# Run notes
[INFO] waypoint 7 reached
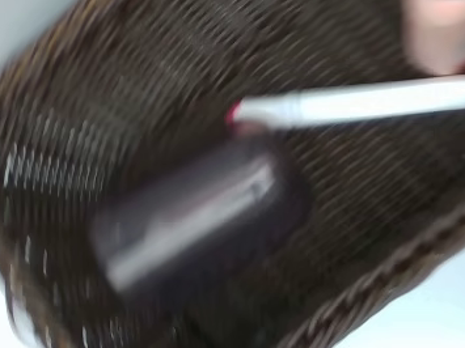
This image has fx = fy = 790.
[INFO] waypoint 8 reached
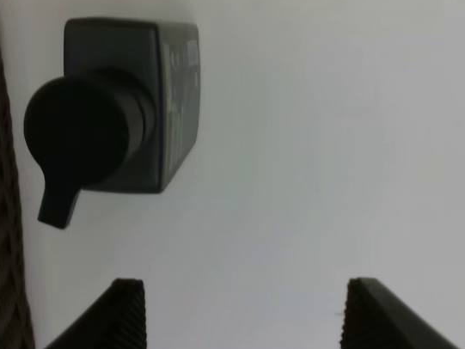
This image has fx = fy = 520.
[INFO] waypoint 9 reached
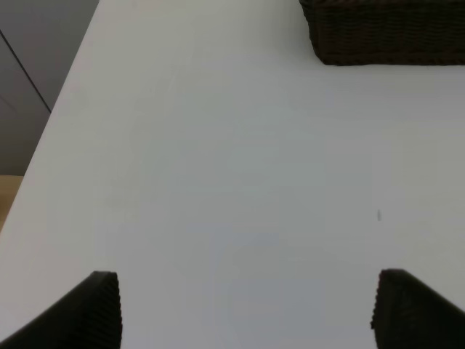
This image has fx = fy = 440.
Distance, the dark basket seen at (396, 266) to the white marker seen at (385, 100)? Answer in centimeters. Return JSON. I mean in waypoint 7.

{"value_cm": 10.7}

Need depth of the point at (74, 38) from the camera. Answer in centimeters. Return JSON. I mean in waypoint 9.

{"value_cm": 74.2}

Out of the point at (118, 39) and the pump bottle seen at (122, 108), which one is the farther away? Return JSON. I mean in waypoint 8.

{"value": "point at (118, 39)"}

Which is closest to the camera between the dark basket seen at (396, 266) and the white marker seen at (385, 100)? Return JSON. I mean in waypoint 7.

{"value": "dark basket"}

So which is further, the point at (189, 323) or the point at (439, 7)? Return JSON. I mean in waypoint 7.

{"value": "point at (189, 323)"}

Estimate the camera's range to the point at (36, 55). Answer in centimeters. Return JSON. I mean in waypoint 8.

{"value_cm": 28.4}

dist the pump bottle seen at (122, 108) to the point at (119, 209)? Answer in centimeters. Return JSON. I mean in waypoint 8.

{"value_cm": 16.3}

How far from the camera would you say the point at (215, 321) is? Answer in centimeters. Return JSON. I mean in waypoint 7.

{"value_cm": 43.0}

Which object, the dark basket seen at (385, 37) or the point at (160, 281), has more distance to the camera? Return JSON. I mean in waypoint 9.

{"value": "dark basket seen at (385, 37)"}

